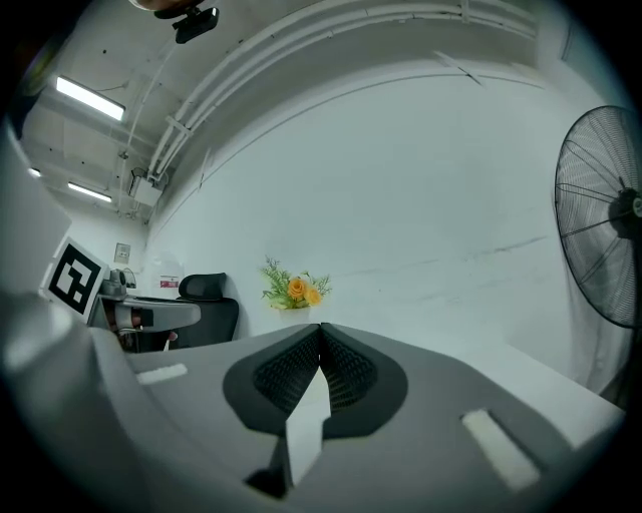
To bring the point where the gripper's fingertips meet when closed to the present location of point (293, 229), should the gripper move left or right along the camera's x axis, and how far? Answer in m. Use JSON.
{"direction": "left", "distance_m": 0.113}

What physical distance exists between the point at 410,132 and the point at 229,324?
1218 millimetres

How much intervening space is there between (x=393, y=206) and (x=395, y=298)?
0.31 meters

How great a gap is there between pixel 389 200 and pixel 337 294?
377 mm

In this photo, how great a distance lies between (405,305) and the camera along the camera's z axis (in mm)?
415

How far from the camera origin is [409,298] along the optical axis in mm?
415

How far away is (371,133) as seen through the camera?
57.6 cm

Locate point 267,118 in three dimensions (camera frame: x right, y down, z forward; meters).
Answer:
(-0.473, -1.171, 1.039)

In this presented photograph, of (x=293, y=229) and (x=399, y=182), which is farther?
(x=293, y=229)

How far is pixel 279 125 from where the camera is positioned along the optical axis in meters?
0.90

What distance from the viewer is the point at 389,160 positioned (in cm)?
52.1

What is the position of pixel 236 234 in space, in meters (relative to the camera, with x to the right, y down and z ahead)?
(-0.499, -0.097, 0.822)

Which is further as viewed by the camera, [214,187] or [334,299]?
[214,187]

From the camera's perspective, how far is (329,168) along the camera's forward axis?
2.071ft

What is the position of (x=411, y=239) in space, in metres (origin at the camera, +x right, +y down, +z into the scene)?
(0.291, -0.037, 0.444)

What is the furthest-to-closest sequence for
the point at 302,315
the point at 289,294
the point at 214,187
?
1. the point at 214,187
2. the point at 302,315
3. the point at 289,294

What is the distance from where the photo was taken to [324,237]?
0.57m

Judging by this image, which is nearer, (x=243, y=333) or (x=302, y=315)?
(x=302, y=315)

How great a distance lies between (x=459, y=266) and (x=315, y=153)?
0.77 metres

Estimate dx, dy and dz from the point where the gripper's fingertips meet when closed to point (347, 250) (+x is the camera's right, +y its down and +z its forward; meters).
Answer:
(0.100, -0.055, 0.421)

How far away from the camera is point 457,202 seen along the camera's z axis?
394mm

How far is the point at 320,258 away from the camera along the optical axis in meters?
0.57

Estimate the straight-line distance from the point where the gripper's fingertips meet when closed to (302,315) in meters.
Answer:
0.23

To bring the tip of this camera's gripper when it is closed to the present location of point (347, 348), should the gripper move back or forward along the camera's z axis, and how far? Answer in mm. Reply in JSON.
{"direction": "back", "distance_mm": 31}

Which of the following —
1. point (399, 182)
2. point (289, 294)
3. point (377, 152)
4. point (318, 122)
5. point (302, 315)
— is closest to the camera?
point (289, 294)

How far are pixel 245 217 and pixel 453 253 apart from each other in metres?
0.97

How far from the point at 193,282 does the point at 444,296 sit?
3.984ft
